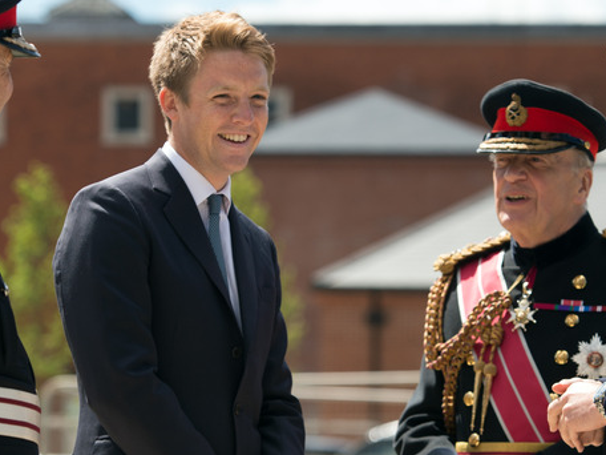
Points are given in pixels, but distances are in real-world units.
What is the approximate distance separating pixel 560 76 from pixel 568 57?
580 millimetres

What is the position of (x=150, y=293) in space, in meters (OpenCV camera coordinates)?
(-0.42, 0.18, 3.64)

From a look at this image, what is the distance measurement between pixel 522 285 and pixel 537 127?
0.53 metres

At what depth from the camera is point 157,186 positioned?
12.4 ft

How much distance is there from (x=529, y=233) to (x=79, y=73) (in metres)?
35.1

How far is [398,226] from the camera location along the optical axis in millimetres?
32177

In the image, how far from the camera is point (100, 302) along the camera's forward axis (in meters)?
3.52

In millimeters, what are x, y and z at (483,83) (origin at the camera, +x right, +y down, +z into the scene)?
(5304, -4247, 38384)

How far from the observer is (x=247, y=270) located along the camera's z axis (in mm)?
3887

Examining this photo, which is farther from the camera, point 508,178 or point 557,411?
point 508,178

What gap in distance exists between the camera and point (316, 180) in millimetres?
32165

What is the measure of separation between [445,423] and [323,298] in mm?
19546

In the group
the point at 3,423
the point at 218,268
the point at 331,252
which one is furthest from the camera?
the point at 331,252

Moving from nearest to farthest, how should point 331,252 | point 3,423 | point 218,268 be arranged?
point 3,423 < point 218,268 < point 331,252

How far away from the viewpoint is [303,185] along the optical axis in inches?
1266

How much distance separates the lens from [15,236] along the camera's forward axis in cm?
3169

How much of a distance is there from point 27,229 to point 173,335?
92.1 feet

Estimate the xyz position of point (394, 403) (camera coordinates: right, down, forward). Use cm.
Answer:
(118, 228, 1688)

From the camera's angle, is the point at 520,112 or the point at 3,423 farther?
the point at 520,112

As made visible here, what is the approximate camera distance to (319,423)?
18.3 metres

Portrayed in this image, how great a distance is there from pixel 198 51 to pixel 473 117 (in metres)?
35.1

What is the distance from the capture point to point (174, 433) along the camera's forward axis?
347cm

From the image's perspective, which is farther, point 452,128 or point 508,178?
point 452,128
